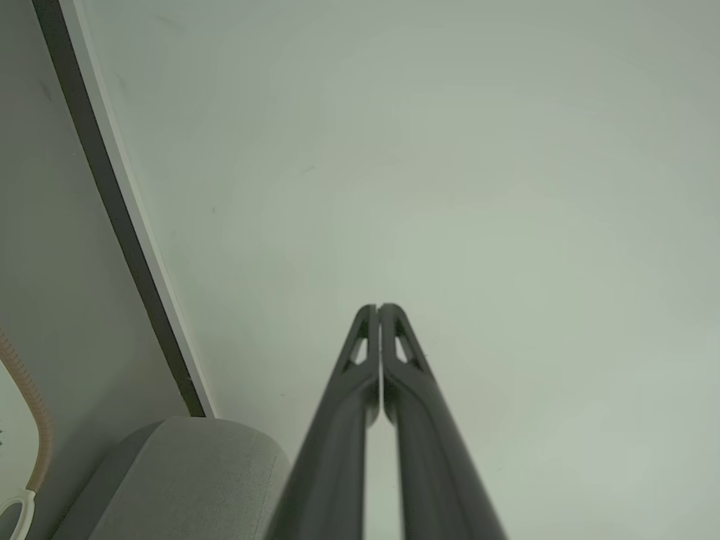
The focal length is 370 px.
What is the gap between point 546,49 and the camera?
0.503 metres

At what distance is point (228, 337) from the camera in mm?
814

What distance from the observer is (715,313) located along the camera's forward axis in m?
0.686

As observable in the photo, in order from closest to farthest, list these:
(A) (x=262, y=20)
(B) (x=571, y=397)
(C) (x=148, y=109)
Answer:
(A) (x=262, y=20), (C) (x=148, y=109), (B) (x=571, y=397)

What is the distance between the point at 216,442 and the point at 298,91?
58.8 centimetres

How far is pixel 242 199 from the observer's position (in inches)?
25.50

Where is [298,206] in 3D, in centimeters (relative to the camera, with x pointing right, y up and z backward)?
(-10.7, 11.1, -64.8)

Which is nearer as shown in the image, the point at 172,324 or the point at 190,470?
the point at 190,470

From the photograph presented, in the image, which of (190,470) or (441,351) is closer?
(190,470)

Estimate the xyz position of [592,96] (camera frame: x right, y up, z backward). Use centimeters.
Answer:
(34.0, 25.5, -52.6)

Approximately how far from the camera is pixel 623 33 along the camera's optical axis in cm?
48.3

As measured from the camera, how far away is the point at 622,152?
0.560 meters

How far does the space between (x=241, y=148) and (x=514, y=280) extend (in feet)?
1.780

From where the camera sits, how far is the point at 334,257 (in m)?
0.693

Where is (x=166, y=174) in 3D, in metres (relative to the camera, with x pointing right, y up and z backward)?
(-0.330, 0.163, -0.634)

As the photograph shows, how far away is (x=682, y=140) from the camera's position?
540 millimetres

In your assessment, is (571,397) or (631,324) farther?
(571,397)

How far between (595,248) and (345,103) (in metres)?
0.502

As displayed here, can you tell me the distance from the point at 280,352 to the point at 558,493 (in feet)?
3.136

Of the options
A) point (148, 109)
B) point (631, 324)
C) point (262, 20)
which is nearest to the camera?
point (262, 20)

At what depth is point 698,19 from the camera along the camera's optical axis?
18.21 inches

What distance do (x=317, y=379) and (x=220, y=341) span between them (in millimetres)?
240

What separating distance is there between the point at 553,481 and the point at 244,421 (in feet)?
2.990
